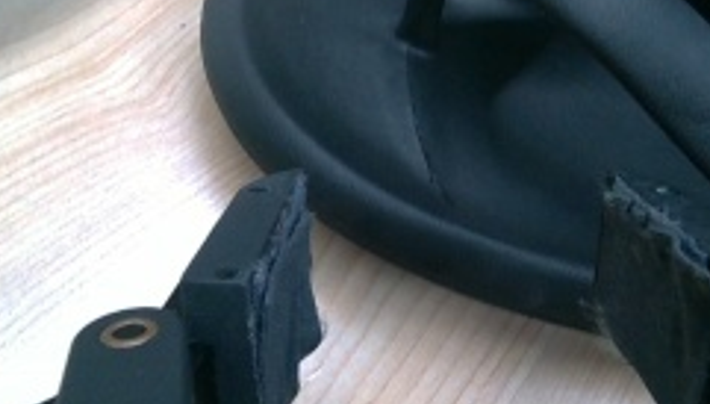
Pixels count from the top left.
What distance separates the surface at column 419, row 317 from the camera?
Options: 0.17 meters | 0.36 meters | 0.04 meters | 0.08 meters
0.17 meters
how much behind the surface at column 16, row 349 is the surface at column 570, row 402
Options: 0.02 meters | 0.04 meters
0.02 meters
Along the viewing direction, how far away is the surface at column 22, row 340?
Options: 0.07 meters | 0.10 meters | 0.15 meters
0.15 meters
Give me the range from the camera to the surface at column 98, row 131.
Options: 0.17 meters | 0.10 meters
0.17 meters
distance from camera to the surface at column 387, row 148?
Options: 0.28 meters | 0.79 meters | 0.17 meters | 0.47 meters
0.17 meters
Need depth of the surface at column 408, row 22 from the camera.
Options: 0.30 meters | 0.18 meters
0.18 meters
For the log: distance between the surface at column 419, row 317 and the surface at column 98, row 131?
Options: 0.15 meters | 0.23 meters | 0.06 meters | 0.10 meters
0.10 meters
